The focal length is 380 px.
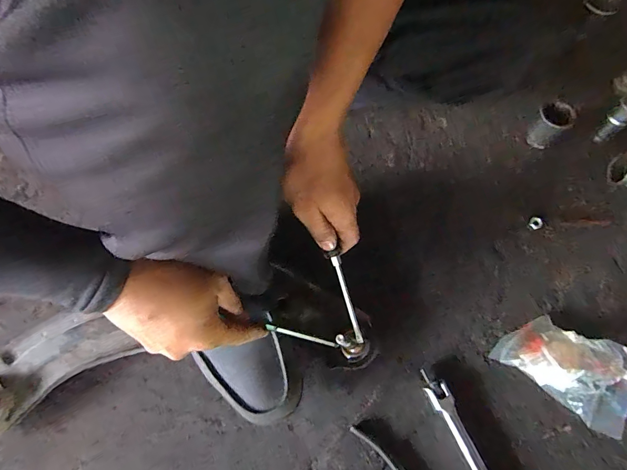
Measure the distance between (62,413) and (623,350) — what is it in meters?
0.717

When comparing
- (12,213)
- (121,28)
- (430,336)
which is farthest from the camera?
(430,336)

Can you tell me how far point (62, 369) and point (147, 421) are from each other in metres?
0.126

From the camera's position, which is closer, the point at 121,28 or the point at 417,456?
the point at 121,28

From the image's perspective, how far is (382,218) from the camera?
0.605 metres

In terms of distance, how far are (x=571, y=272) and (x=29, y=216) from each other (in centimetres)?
64.7

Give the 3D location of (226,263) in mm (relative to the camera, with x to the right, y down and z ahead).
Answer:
(-72, 24, 323)

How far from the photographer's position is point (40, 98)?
0.388ft

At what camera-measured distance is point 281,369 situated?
17.47 inches

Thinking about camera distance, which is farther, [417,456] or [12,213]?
[417,456]

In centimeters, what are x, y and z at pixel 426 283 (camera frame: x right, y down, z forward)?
(16.8, 7.2, 55.9)

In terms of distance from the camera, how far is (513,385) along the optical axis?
0.485 m

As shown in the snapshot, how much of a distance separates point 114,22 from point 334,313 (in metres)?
0.468

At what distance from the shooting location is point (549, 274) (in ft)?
1.801

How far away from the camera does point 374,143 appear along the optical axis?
2.149 feet

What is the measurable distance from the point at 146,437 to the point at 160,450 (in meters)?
0.025

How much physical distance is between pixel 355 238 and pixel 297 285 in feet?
0.430

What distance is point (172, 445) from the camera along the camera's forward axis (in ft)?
1.574

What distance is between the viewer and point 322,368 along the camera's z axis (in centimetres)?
49.6

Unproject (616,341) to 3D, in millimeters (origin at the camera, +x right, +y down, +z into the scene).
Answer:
(392, 138, 486)

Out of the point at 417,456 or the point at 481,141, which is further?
the point at 481,141

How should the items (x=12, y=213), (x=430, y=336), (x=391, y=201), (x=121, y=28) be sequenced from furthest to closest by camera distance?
1. (x=391, y=201)
2. (x=430, y=336)
3. (x=12, y=213)
4. (x=121, y=28)

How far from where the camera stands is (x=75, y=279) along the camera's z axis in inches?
11.04
